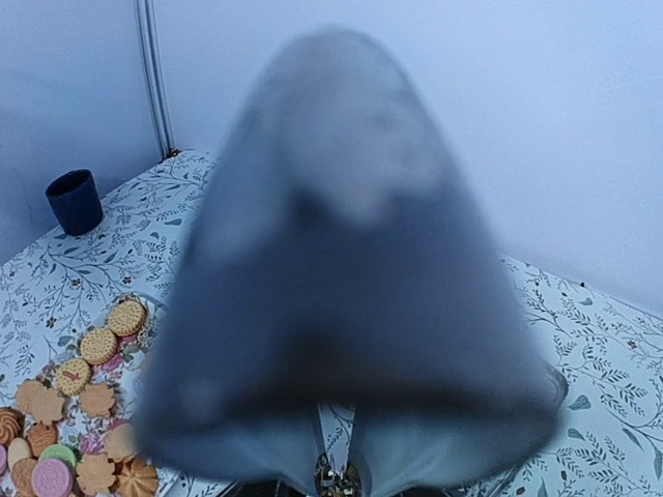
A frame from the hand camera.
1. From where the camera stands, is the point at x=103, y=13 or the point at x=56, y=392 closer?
the point at x=56, y=392
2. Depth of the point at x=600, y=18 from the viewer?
around 25.6 cm
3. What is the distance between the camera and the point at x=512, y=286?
around 42.7 cm
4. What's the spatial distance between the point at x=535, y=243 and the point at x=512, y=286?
around 8.4 cm
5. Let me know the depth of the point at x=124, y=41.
around 55.7 cm
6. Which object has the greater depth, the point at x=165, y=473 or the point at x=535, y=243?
the point at x=535, y=243
